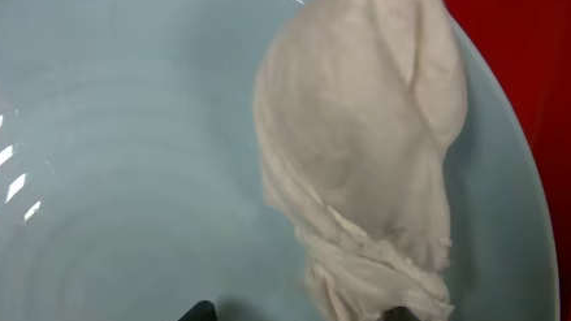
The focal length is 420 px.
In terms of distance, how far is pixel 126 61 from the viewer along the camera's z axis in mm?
102

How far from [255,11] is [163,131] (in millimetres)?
37

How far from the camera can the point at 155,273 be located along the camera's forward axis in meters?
0.101

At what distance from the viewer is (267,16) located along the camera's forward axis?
104 millimetres

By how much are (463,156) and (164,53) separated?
0.075 m

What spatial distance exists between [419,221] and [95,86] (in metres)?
0.082

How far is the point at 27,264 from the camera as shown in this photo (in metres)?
0.099

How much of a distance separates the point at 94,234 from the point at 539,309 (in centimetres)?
10.2

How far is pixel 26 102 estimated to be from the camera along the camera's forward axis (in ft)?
0.330

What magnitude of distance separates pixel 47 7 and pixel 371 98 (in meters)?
0.078

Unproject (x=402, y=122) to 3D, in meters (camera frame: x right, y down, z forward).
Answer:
(0.026, -0.008, 0.092)

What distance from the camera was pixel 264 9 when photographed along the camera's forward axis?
10.3cm

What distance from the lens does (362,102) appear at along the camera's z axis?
0.091 m

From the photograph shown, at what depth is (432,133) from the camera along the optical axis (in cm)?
9.3

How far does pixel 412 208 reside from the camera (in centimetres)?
9.3

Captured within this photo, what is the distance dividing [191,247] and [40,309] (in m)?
0.037

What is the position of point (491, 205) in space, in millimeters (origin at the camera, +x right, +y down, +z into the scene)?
(47, 10, 94)

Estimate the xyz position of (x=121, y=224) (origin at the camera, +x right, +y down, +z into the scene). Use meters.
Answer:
(-0.039, 0.015, 0.101)

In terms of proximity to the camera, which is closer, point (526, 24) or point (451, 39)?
point (451, 39)
